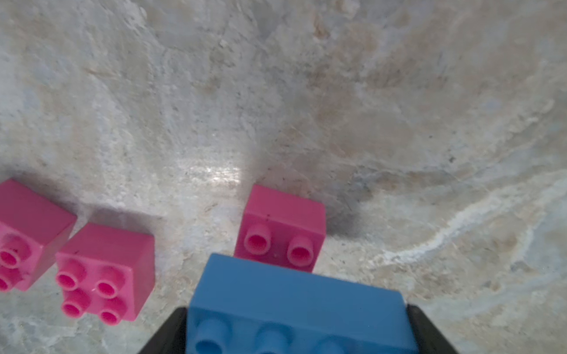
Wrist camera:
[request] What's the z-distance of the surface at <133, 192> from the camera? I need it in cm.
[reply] approximately 13.5 centimeters
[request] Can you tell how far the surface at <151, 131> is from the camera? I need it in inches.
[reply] approximately 4.7 inches
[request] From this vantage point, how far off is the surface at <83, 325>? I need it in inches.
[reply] approximately 7.1 inches
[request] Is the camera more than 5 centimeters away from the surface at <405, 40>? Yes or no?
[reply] yes
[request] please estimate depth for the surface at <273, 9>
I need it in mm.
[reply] approximately 95 millimeters
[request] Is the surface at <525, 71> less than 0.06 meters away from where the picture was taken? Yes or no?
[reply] no
